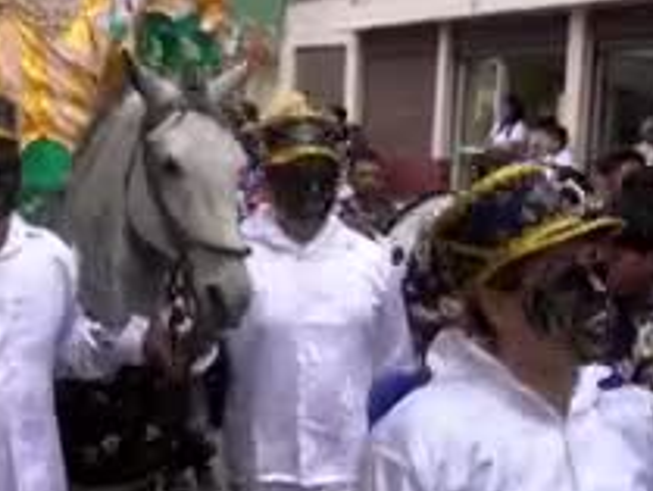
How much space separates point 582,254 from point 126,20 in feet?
9.79

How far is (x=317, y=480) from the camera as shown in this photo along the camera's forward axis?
4980 mm

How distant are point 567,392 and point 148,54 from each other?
8.80 feet

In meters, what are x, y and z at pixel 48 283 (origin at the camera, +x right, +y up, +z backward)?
(-0.67, -0.09, -4.38)

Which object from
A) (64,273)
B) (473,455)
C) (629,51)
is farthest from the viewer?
(629,51)

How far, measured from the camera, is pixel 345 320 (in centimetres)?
508

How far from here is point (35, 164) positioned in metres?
5.12

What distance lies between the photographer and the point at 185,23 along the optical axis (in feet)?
17.2

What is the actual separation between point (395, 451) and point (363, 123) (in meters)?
22.5

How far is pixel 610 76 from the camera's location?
18043 mm

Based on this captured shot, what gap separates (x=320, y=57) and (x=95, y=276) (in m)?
22.0

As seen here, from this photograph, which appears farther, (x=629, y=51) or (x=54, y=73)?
(x=629, y=51)

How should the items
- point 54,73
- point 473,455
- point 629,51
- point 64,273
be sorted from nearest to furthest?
point 473,455, point 64,273, point 54,73, point 629,51

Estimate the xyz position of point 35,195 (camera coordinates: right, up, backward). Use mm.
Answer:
(-812, 140, -5071)

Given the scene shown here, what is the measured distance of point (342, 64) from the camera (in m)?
25.6

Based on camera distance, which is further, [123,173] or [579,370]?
[123,173]

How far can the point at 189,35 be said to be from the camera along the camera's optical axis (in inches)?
206

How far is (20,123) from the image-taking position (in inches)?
196

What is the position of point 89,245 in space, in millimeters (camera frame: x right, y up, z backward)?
(-636, 0, -4863)

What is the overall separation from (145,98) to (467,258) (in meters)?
2.22

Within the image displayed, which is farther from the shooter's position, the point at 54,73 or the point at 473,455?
the point at 54,73

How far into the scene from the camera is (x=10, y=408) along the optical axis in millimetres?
4228

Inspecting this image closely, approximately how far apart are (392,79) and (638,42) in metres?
6.90
